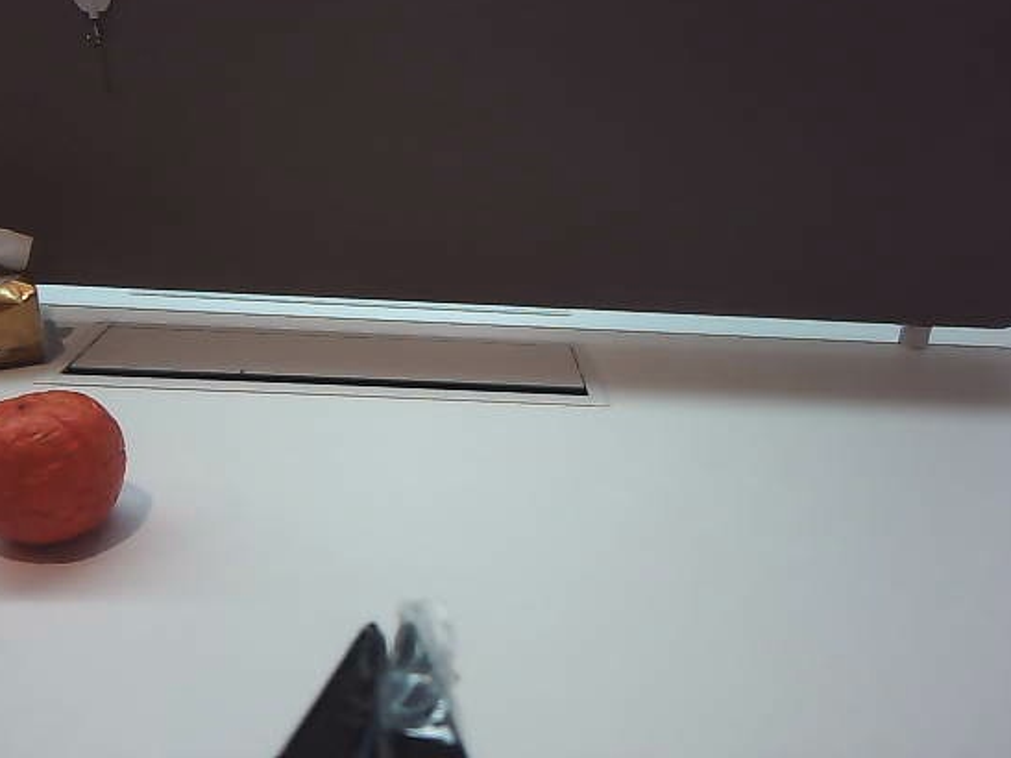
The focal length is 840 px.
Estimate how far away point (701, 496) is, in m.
0.484
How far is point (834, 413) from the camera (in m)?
0.601
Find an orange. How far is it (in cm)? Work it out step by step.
Location: (41, 457)
Opposite edges: (31, 395), (50, 542)
Apparent size = √((50 − 31)² + (542 − 395)²) = 148 px
True size ≈ 6.8 cm
Distance = focal length × true size ÷ apparent size = 840 × 6.8 ÷ 148 = 38.6 cm
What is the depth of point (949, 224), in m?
0.692
